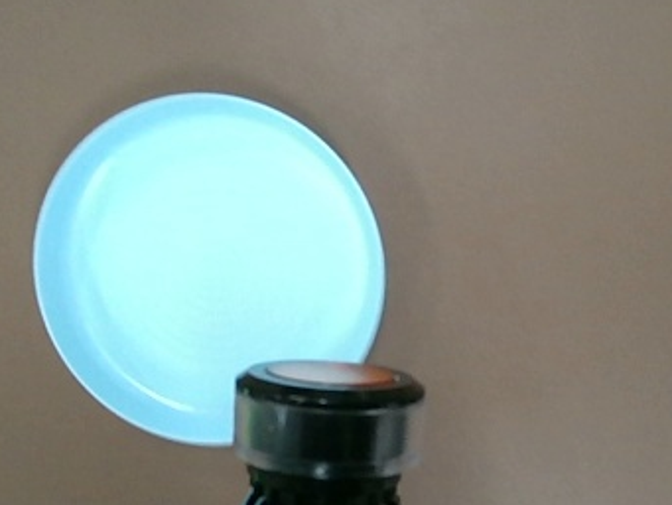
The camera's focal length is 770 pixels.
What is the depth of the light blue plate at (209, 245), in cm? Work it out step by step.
Real size ≈ 18.3 cm
Edges: (59, 350), (347, 169)
Apparent size = √((347 − 59)² + (350 − 169)²) = 340 px
Depth = focal length × real size / apparent size = 770 × 18.3 / 340 = 41.4 cm
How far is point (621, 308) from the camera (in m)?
0.42
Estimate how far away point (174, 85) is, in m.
0.40
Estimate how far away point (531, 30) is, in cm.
39.5
